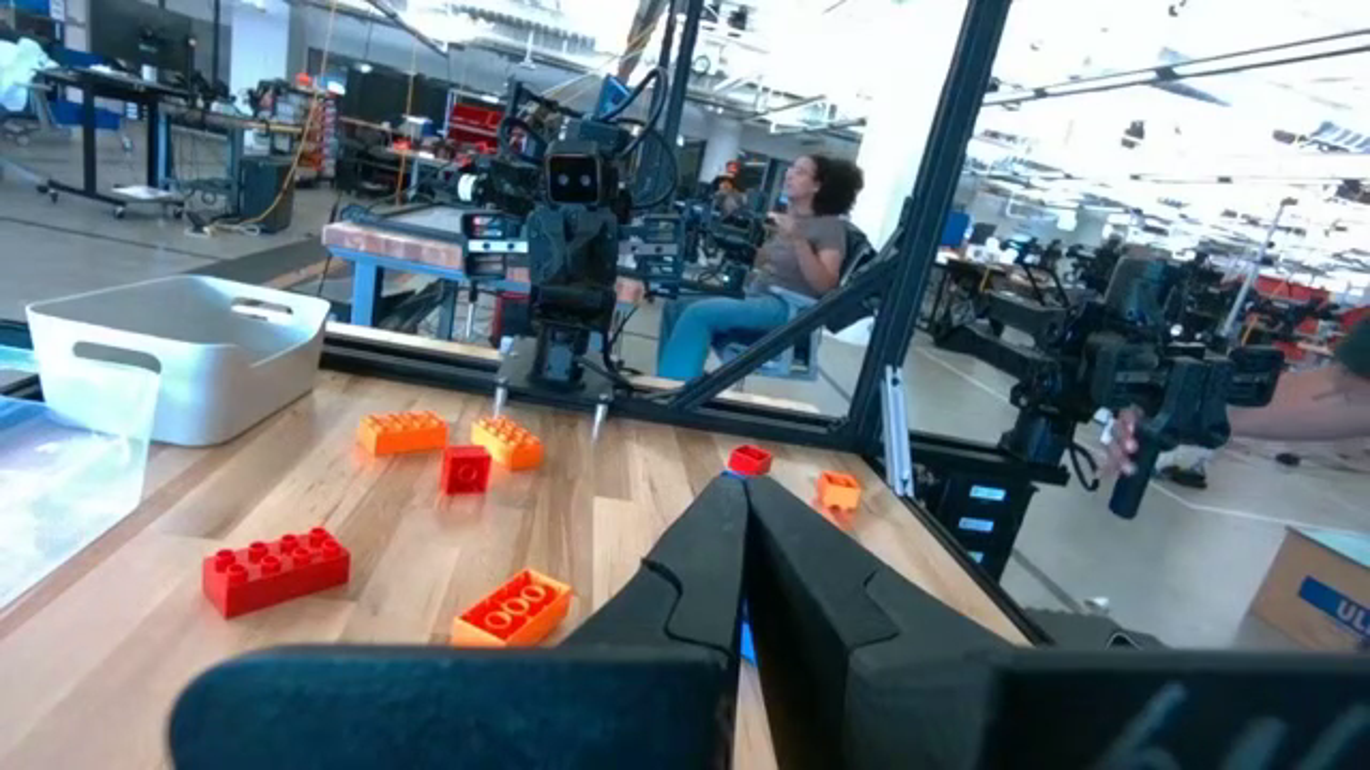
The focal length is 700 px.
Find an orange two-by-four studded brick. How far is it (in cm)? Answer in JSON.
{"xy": [510, 445], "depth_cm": 59.0}
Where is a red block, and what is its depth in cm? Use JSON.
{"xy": [260, 576], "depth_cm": 36.1}
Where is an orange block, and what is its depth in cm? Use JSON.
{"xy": [516, 617], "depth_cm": 37.3}
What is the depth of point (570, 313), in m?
0.729
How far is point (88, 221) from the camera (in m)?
4.156
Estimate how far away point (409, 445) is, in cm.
57.8
